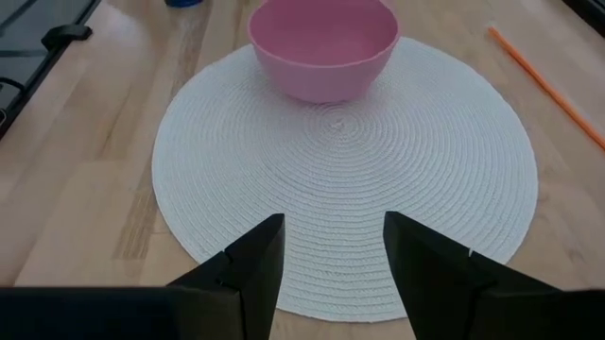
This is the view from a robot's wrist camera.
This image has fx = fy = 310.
Operator: How far to the left or right of where the gripper is pointing is the orange straw? Answer in millimetres. Digits only. Use signs: + is right.
Robot: 277
Operator: How far is the bowl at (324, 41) from where the fingertips are? Answer in millimetres. Digits only.
Robot: 310
Operator: 300 millimeters forward along the gripper axis — would that still leave it short of the orange straw?
Robot: No.
